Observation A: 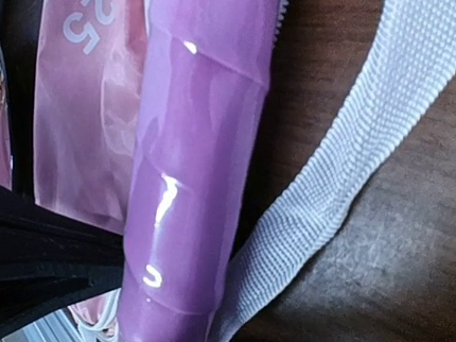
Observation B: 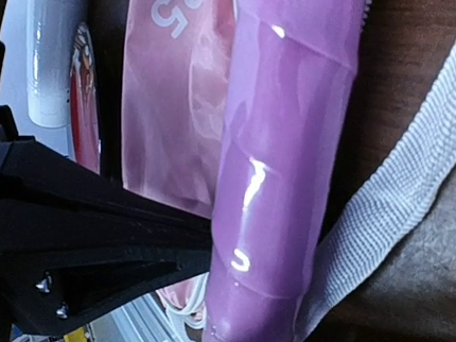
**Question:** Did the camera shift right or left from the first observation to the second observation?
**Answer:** Left

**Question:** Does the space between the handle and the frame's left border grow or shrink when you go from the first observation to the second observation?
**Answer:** Grow

